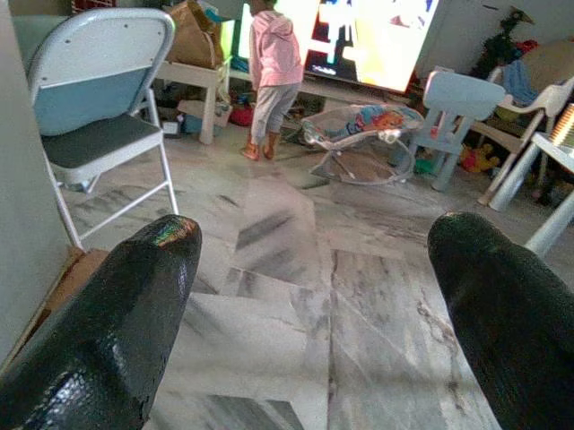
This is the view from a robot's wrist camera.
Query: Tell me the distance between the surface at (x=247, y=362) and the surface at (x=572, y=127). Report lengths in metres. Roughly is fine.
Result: 1.76 metres
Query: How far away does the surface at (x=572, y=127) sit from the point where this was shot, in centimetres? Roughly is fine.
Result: 166 centimetres
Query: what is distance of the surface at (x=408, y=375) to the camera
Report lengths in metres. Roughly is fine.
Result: 1.01 metres
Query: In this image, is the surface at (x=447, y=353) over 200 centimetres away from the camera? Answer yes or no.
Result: no
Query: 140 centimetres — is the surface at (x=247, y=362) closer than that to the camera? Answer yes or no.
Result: yes
